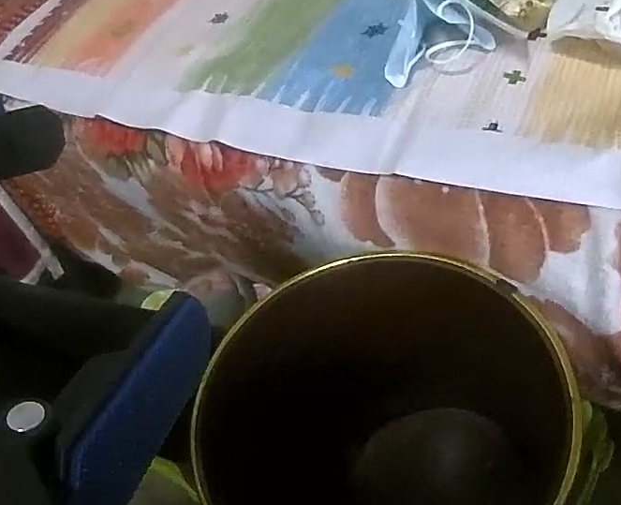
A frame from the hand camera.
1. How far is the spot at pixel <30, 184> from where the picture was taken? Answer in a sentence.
The depth of the spot at pixel <30, 184> is 83.3 cm.
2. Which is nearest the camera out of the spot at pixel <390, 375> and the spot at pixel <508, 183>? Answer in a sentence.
Depth-wise, of the spot at pixel <390, 375> and the spot at pixel <508, 183>, the nearer is the spot at pixel <508, 183>.
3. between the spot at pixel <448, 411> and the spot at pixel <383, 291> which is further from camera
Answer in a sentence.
Given the spot at pixel <448, 411> and the spot at pixel <383, 291>, the farther one from the lens is the spot at pixel <448, 411>.
